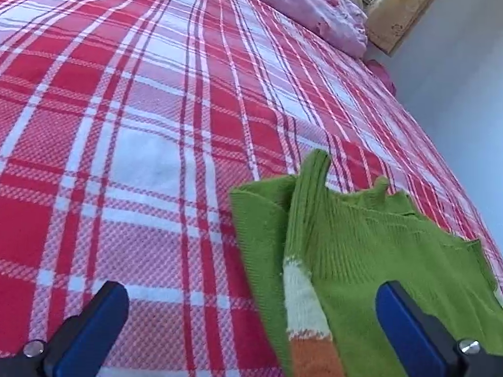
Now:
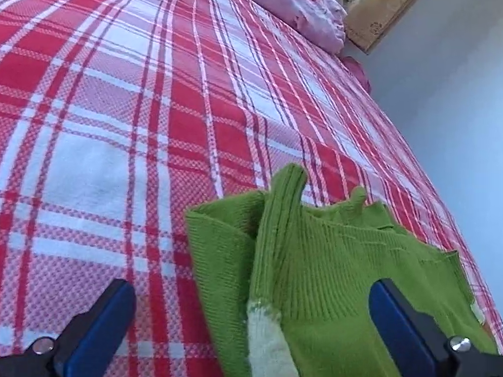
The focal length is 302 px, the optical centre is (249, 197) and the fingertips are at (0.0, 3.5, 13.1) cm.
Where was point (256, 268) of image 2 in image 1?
[290, 232]
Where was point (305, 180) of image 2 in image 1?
[329, 165]
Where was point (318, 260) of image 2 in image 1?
[344, 234]
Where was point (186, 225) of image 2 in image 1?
[230, 202]
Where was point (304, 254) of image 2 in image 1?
[331, 228]
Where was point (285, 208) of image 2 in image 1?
[313, 184]
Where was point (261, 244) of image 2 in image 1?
[293, 212]
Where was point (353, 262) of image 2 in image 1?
[376, 240]
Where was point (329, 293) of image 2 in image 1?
[354, 262]
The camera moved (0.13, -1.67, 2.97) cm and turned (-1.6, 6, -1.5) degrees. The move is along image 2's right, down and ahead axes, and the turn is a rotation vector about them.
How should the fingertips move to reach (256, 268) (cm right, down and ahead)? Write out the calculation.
In image 1: (290, 232)
Lens distortion: small
With the camera's turn undone = (290, 232) rotated by (1.6, -6, 1.5) degrees = (257, 224)
Disparity in y = 224 - 268 = -44 px
Pixels from centre = 224 - 197 = 27 px
Depth = (focal length * move down - pixels from centre * move ahead) / disparity = (302 * (-1.67) - 27 * 2.97) / (-44) = (-504.34 - 80.19) / (-44) = -584.53 / (-44) = 13.3 cm
Right of the camera = (x - centre x) * depth / focal length = (256 - 249) * 13.3 / 302 = 0.3 cm
Down from the camera = (y - centre y) * depth / focal length = (268 - 197) * 13.3 / 302 = 3.1 cm
From the fingertips = (right, down, depth) - fingertips = (0.3, 3.1, 13.3) - (0.0, 3.5, 13.1) = (0.3, -0.4, 0.2) cm
Is that point where the fingertips would close? yes
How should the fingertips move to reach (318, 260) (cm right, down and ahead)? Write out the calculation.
In image 1: (344, 234)
Lens distortion: small
With the camera's turn undone = (344, 234) rotated by (1.6, -6, 1.5) degrees = (309, 227)
Disparity in y = 227 - 260 = -33 px
Pixels from centre = 227 - 197 = 30 px
Depth = (focal length * move down - pixels from centre * move ahead) / disparity = (302 * (-1.67) - 30 * 2.97) / (-33) = (-504.34 - 89.1) / (-33) = -593.44 / (-33) = 18.0 cm
Right of the camera ≈ 4.2 cm
Down from the camera ≈ 3.9 cm
From the fingertips = (right, down, depth) - fingertips = (4.2, 3.9, 18.0) - (0.0, 3.5, 13.1) = (4.2, 0.4, 4.9) cm
Is that point where the fingertips would close? no
